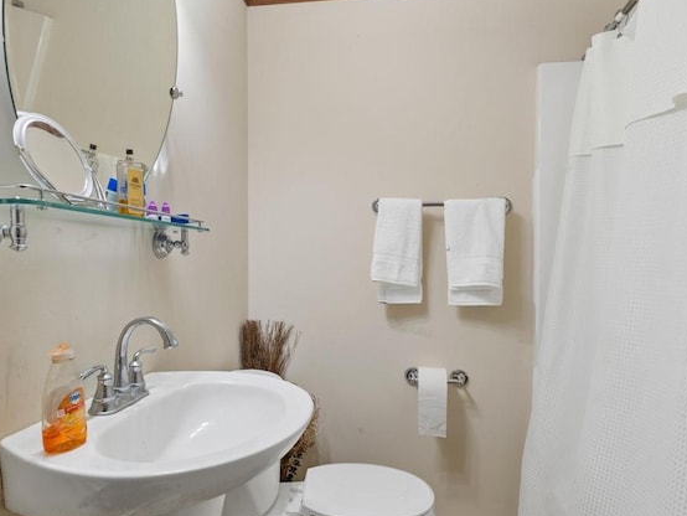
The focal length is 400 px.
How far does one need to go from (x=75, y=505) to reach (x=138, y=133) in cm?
80

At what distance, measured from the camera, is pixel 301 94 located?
1.73 meters

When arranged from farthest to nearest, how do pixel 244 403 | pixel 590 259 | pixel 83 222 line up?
pixel 590 259 > pixel 244 403 > pixel 83 222

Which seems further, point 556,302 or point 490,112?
point 490,112

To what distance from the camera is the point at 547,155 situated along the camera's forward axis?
152cm

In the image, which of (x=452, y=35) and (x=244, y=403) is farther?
(x=452, y=35)

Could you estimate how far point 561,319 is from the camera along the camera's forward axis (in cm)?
130

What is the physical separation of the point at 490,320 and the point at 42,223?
1.49 m

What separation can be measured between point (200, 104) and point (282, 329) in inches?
36.7

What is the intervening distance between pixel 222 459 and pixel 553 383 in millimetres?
1073

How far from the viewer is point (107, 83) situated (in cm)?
92

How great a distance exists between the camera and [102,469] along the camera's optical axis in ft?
1.86

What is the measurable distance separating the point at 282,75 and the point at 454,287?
1.15 metres

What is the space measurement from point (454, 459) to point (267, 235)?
48.0 inches

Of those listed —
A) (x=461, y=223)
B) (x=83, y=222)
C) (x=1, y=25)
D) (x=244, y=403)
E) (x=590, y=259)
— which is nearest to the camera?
(x=1, y=25)

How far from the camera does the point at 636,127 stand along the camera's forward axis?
3.28ft

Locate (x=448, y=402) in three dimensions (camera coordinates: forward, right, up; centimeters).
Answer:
(165, 43, -59)

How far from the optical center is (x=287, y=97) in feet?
5.70

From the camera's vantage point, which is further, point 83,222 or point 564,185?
point 564,185

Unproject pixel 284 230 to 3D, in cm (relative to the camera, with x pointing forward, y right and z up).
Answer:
(174, -26, 12)

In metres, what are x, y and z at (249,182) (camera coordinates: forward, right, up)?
(1.76, -0.41, 0.33)

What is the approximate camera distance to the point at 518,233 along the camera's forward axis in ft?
5.33

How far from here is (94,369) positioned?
0.77 m
